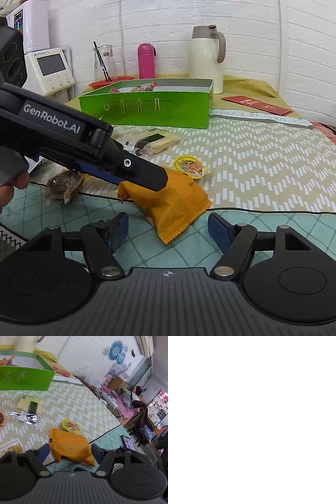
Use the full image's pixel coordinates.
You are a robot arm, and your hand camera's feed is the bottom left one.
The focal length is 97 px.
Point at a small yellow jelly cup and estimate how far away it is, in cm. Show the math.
Pixel: (71, 425)
Edges: (61, 422), (80, 431)
Span in pixels = sqrt((80 - 61)^2 + (431 - 422)^2) = 21 px
Real span: about 4.6 cm
Distance = focal length * real span / span in pixels = 97 * 4.6 / 21 = 21.2 cm
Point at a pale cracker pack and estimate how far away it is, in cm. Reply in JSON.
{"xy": [29, 405], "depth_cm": 18.4}
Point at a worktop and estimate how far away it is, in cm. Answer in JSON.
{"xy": [83, 403], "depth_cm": 34.6}
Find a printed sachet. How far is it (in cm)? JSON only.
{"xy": [5, 450], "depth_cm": 11.8}
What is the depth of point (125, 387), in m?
1.385
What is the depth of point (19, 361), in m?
0.301
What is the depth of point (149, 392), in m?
2.518
